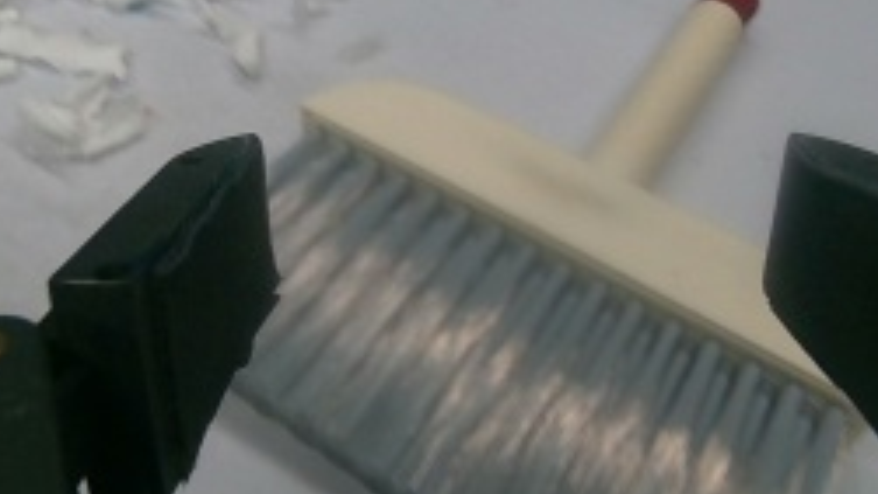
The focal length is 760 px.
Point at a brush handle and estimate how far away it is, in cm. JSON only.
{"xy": [638, 138], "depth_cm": 24.3}
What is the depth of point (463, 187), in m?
0.205
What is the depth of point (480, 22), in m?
0.289
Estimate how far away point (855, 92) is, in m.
0.289
